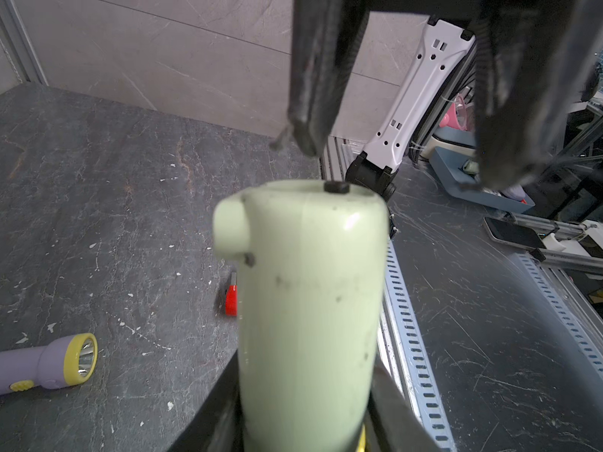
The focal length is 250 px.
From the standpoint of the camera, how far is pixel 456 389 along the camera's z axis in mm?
373

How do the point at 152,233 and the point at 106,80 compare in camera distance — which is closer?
the point at 152,233

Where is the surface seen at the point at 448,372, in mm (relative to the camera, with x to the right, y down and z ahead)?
(221, 205, 386)

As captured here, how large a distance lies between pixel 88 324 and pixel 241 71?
58.8cm

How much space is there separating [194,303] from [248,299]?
34.5cm

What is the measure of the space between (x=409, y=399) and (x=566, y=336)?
379 millimetres

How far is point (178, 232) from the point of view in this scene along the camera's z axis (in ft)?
1.418

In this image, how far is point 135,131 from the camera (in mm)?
569

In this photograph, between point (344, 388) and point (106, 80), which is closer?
point (344, 388)

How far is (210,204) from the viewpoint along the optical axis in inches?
19.05

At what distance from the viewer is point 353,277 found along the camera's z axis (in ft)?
0.184

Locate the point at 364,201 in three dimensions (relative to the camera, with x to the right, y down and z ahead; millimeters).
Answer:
(14, -5, 56)

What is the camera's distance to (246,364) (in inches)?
2.65

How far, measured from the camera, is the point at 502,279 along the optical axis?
21.13 inches

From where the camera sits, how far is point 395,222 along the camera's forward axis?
22.64 inches

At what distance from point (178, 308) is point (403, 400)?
0.350 metres

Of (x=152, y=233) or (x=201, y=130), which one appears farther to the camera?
(x=201, y=130)

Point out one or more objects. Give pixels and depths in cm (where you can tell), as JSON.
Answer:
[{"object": "pale green flashlight", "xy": [307, 293], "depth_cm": 5.5}, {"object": "plug", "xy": [336, 187]}]
